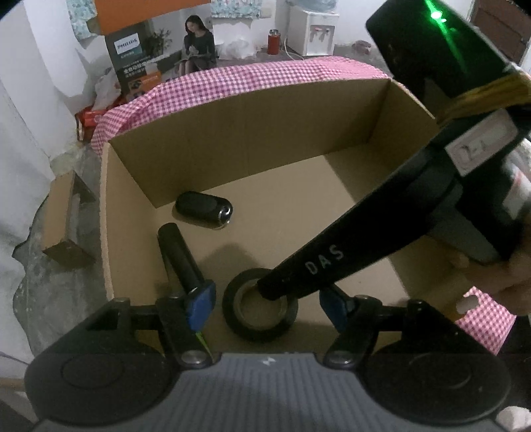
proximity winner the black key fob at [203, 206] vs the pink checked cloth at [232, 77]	The black key fob.
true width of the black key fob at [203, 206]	3.1cm.
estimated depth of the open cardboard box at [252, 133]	24.7cm.
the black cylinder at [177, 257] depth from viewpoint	22.2cm.
